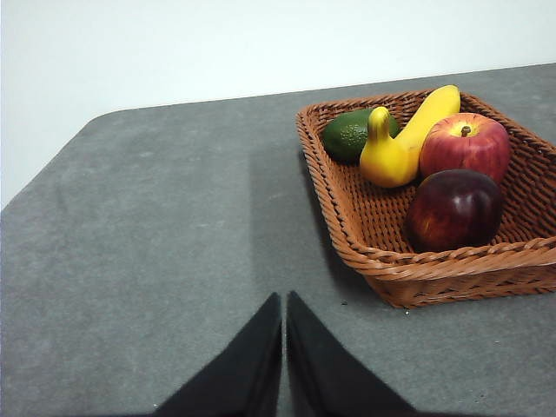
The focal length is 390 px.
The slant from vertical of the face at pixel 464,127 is 78°.
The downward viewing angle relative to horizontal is 33°.
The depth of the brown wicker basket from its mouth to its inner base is 2.1 inches.
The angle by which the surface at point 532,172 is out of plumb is 25°.
